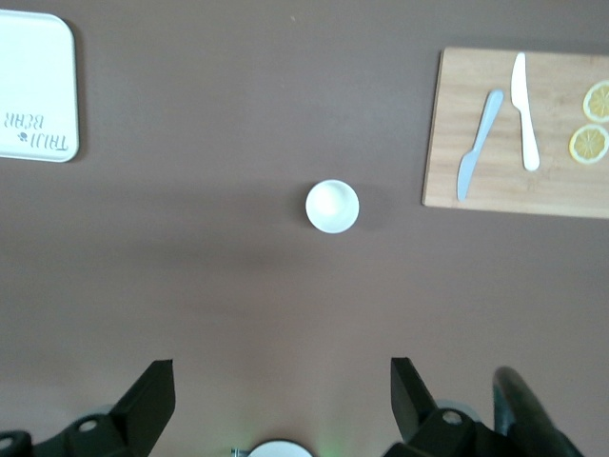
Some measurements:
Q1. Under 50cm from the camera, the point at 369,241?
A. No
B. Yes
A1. A. No

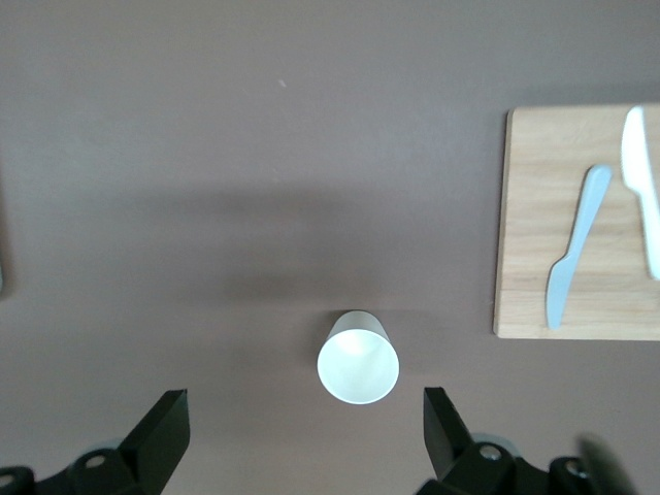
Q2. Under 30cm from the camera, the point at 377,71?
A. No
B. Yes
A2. A. No

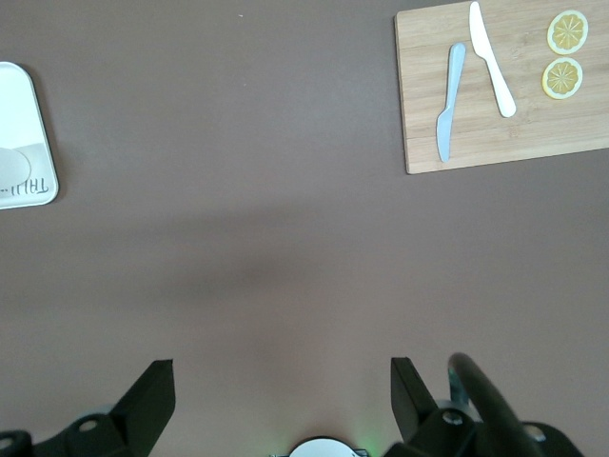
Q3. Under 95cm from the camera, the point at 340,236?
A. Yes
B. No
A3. A. Yes

